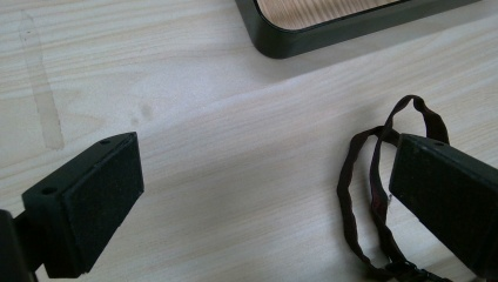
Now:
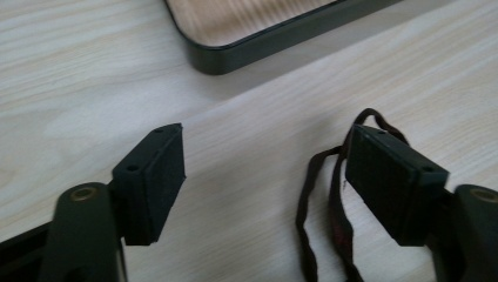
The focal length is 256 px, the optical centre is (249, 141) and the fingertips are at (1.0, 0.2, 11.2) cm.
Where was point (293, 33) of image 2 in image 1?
[344, 30]
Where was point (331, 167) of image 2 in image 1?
[370, 146]
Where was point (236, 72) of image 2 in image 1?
[293, 58]
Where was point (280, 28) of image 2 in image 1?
[337, 22]
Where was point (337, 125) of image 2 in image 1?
[377, 111]
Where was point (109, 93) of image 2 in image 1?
[186, 64]
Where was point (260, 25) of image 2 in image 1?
[318, 19]
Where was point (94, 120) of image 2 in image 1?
[172, 85]
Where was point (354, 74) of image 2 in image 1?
[393, 71]
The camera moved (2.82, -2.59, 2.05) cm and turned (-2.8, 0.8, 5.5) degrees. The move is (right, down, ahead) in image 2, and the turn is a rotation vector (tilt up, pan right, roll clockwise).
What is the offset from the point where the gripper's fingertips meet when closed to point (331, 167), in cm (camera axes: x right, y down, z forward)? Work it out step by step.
Same point in image 1: (370, 146)
Lens distortion: small
With the camera's turn undone = (370, 146) rotated by (2.8, -0.8, -5.5) degrees = (365, 122)
Disparity in y = 122 - 167 = -45 px
Pixels from centre = 122 - 141 = -19 px
Depth = (focal length * move down - pixels from centre * move ahead) / disparity = (256 * (-2.59) - (-19) * 2.05) / (-45) = (-663.04 - (-38.95)) / (-45) = -624.09 / (-45) = 13.9 cm
Right of the camera = (x - centre x) * depth / focal length = (331 - 249) * 13.9 / 256 = 4.5 cm
Down from the camera = (y - centre y) * depth / focal length = (167 - 141) * 13.9 / 256 = 1.4 cm
From the fingertips = (right, down, depth) - fingertips = (4.5, 1.4, 13.9) - (1.0, 0.2, 11.2) = (3.5, 1.2, 2.7) cm
Between the fingers? no
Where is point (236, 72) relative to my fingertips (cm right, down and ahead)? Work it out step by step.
Same point in image 1: (293, 58)
Lens distortion: small
With the camera's turn undone = (293, 58) rotated by (2.8, -0.8, -5.5) degrees = (281, 40)
Disparity in x = 281 - 236 = 45 px
Pixels from centre = 281 - 249 = 32 px
Depth = (focal length * move right - pixels from centre * move ahead) / disparity = (256 * 2.82 - 32 * 2.05) / 45 = (721.92 - 65.6) / 45 = 656.32 / 45 = 14.6 cm
Right of the camera = (x - centre x) * depth / focal length = (236 - 249) * 14.6 / 256 = -0.7 cm
Down from the camera = (y - centre y) * depth / focal length = (72 - 141) * 14.6 / 256 = -3.9 cm
From the fingertips = (right, down, depth) - fingertips = (-0.7, -3.9, 14.6) - (1.0, 0.2, 11.2) = (-1.7, -4.1, 3.4) cm
Between the fingers? no
